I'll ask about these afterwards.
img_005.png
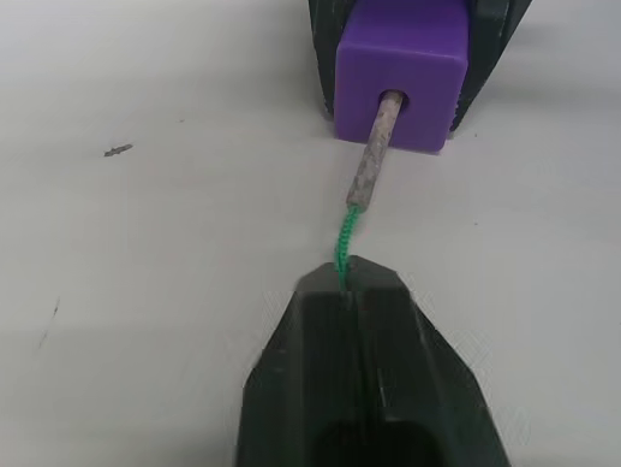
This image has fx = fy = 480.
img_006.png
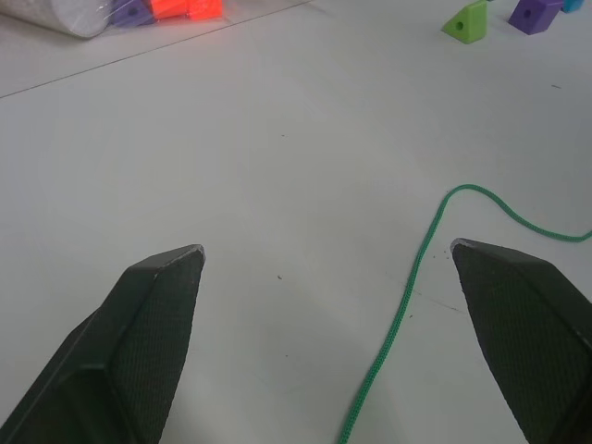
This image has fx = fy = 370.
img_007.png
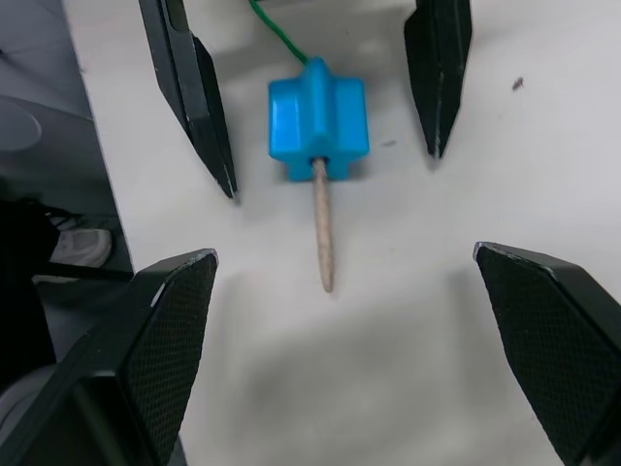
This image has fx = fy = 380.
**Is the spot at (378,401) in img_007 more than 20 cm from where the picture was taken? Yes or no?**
no

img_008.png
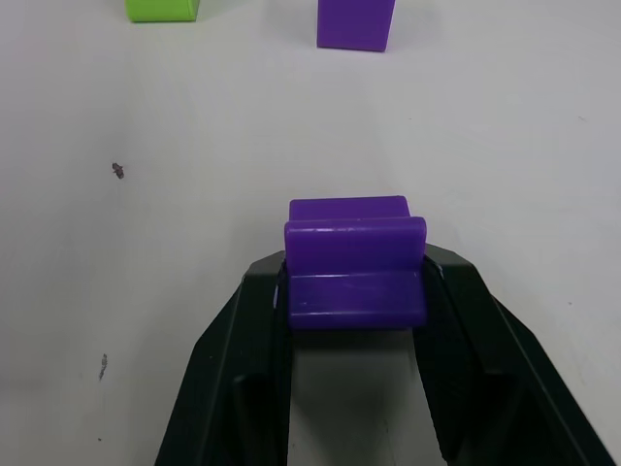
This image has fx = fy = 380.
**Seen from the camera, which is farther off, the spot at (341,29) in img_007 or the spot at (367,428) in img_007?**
From the camera's viewpoint, the farther of the spot at (341,29) in img_007 and the spot at (367,428) in img_007 is the spot at (341,29) in img_007.

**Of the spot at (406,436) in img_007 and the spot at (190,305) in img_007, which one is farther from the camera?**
Comparing the spot at (406,436) in img_007 and the spot at (190,305) in img_007, the more distant object is the spot at (406,436) in img_007.

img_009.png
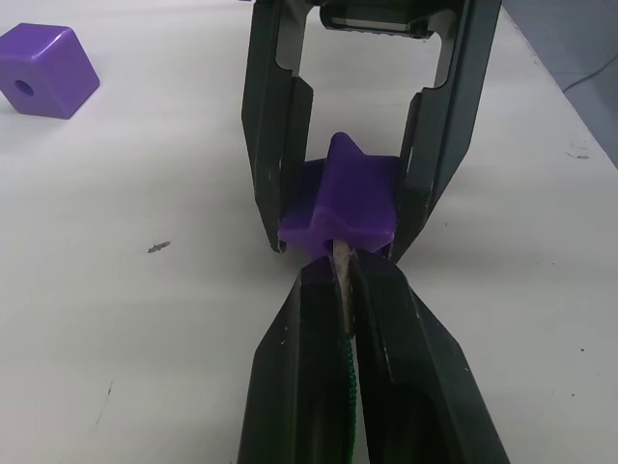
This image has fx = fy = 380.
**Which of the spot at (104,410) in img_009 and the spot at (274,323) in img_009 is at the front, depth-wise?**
For the spot at (104,410) in img_009 versus the spot at (274,323) in img_009, closer to the camera is the spot at (274,323) in img_009.

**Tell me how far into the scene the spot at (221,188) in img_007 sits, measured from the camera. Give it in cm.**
The photo places the spot at (221,188) in img_007 at a depth of 12.7 cm.

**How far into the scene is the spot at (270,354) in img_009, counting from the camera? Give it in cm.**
Measured from the camera, the spot at (270,354) in img_009 is 6.5 cm away.

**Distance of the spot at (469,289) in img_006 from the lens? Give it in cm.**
The distance between the camera and the spot at (469,289) in img_006 comes out to 9.4 cm.

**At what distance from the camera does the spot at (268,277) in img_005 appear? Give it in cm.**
The spot at (268,277) in img_005 lies at roughly 10.3 cm from the camera.

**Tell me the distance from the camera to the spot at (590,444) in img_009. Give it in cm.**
Along the camera's viewing axis, the spot at (590,444) in img_009 is 9.0 cm out.

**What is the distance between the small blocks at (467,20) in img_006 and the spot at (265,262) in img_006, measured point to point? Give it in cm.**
From the small blocks at (467,20) in img_006 to the spot at (265,262) in img_006 it is 31.1 cm.

